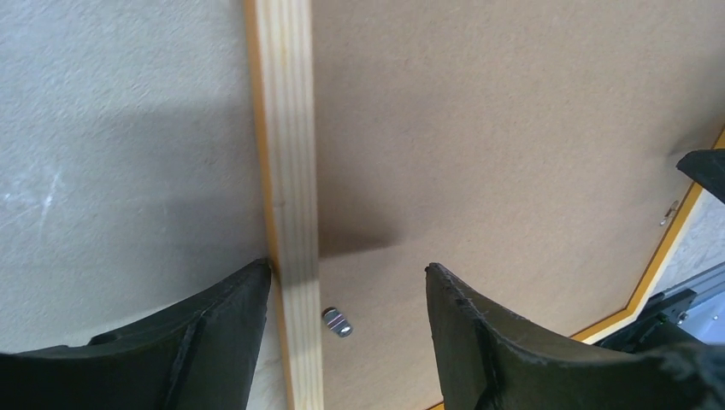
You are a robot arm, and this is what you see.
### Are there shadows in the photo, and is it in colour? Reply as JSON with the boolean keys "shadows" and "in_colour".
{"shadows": true, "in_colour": true}

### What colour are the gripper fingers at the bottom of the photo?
The gripper fingers are black.

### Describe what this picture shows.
Two black gripper fingers reach over a brown board with light wooden edging, beside a speckled grey surface, with a small silvery metal piece lying on the board.

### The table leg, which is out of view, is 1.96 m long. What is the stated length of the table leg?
1.96 m

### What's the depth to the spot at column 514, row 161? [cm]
18.6 centimeters.

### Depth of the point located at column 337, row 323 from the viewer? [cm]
17.8 centimeters.

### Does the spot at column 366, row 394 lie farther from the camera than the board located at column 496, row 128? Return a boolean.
True

